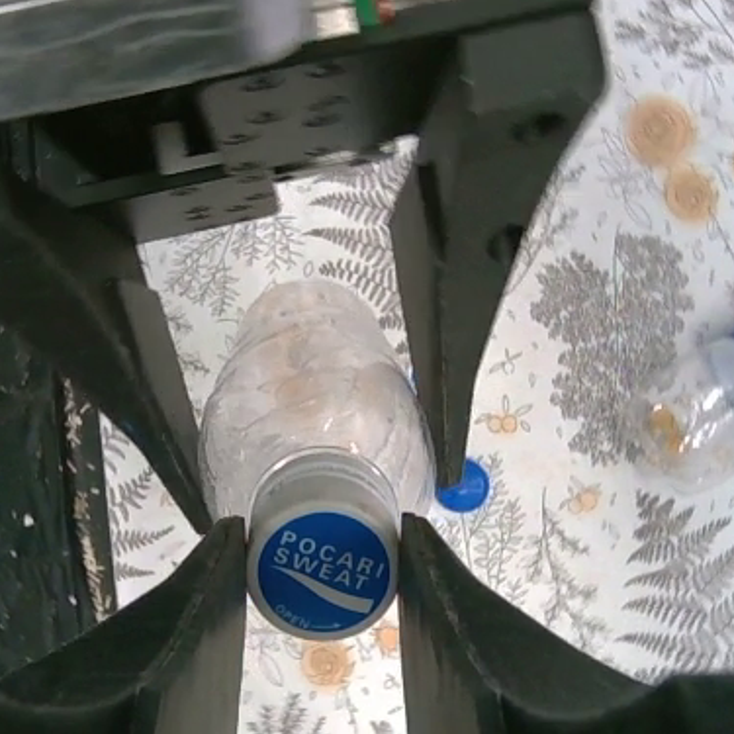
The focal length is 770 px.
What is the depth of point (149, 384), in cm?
16.5
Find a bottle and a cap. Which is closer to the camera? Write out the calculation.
Bottle: at (318, 453), depth ~ 16.3 cm
Cap: at (321, 550), depth ~ 14.2 cm
Comparison: 14.2 < 16.3
Closer: cap
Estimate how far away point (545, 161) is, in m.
0.129
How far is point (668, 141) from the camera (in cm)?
43.4
